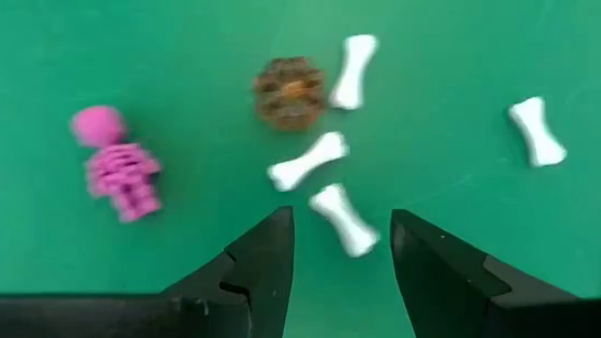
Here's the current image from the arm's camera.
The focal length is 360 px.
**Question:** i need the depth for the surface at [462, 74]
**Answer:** ~0.134 metres

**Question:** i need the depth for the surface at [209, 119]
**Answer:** ~0.123 metres

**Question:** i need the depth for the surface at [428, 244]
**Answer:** ~0.078 metres

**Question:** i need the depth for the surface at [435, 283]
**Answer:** ~0.075 metres

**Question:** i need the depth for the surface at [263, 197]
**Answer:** ~0.124 metres

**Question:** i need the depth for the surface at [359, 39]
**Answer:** ~0.128 metres

